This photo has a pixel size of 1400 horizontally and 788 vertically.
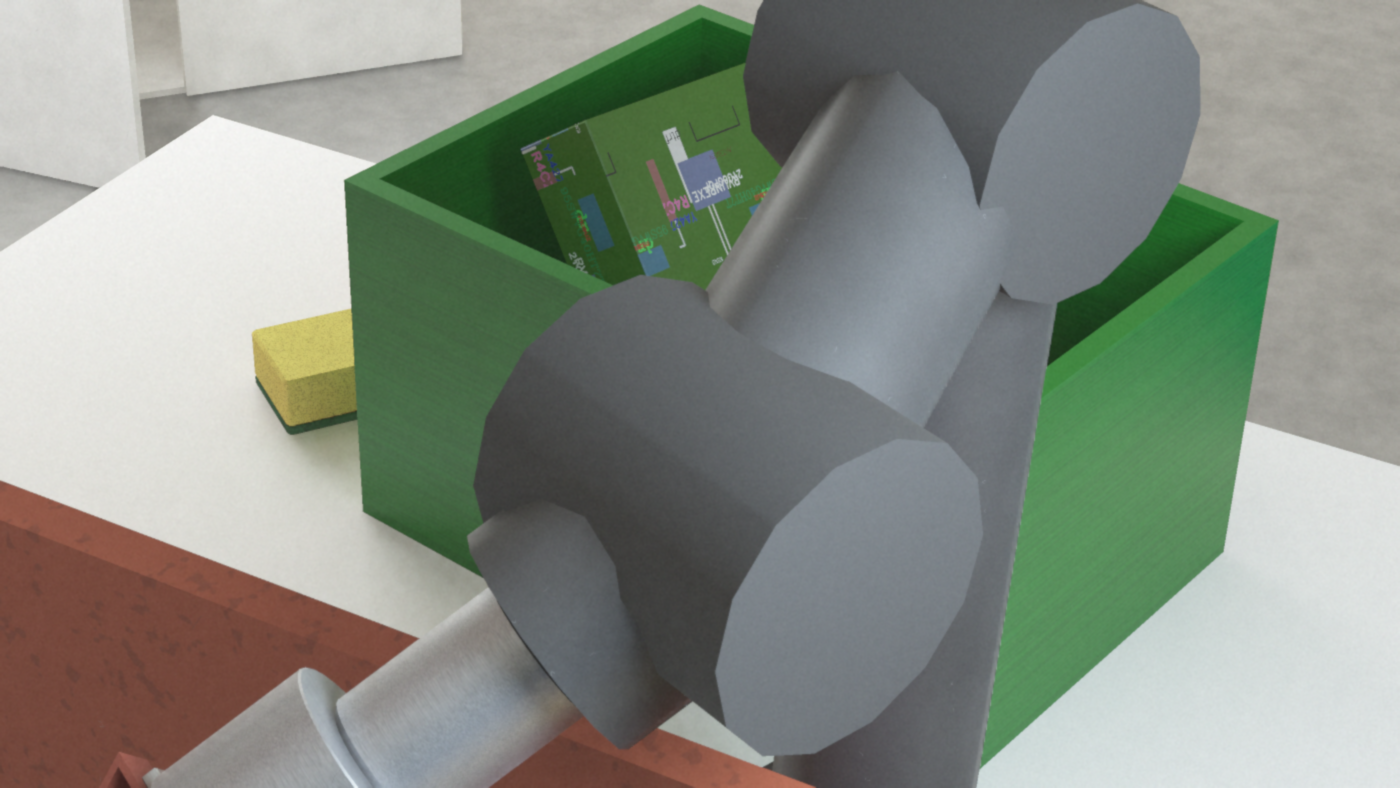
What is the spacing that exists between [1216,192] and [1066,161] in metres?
2.446

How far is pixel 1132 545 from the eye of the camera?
1.401 meters

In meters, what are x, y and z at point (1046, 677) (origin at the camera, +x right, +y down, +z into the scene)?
(0.182, 0.149, 1.376)

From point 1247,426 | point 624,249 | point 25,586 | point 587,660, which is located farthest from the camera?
point 1247,426

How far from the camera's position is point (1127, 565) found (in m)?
1.406

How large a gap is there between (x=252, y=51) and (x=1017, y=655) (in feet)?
7.472

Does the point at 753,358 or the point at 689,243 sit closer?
the point at 753,358

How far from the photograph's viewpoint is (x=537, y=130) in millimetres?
1500

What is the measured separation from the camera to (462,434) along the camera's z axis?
56.39 inches

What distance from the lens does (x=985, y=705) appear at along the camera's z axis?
1038 mm

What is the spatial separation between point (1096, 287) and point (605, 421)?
0.733 metres

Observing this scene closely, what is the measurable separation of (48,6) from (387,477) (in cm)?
176.3

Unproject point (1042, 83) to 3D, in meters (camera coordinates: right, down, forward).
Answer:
(0.111, -0.101, 0.849)

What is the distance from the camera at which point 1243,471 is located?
158.3 centimetres

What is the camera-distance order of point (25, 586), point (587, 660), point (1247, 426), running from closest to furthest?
point (587, 660), point (25, 586), point (1247, 426)

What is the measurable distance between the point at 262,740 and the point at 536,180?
0.669 metres

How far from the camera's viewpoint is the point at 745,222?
1461 millimetres

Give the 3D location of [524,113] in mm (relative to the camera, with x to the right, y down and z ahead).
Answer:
(-100, -159, 1485)

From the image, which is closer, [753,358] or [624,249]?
[753,358]

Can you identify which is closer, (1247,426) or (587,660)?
(587,660)

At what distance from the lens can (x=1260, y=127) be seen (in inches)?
134.27

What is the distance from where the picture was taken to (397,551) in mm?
1495
